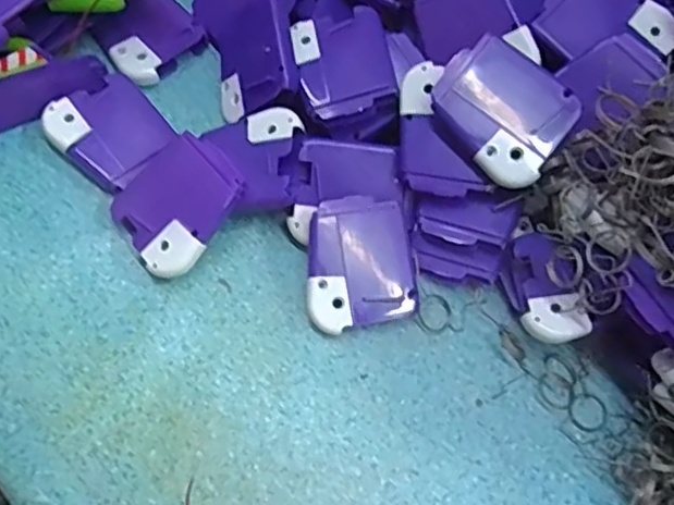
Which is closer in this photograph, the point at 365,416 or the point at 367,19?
the point at 365,416

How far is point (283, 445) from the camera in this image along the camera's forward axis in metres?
0.30

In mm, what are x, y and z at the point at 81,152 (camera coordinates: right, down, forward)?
(-131, -51, 346)

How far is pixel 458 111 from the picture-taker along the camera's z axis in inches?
12.14

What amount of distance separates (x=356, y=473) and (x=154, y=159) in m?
0.18

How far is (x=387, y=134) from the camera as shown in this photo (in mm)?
344

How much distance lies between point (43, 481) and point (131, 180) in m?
0.14

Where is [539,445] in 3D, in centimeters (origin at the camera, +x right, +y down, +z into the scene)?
(9.3, 8.9, 31.2)

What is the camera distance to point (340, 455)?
0.30 metres

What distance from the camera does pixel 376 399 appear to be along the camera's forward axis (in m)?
0.32

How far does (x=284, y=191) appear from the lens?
1.055 feet

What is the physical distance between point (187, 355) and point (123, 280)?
5.0cm

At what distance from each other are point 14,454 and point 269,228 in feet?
0.51

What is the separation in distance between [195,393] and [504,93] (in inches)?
7.76

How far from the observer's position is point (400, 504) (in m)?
0.30

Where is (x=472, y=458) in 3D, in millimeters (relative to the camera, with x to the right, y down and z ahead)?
(61, 94, 307)

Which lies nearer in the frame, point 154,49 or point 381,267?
point 381,267

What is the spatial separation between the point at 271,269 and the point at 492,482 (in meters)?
0.14

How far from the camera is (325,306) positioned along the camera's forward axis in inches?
12.53

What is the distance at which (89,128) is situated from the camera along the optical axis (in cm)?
35.0
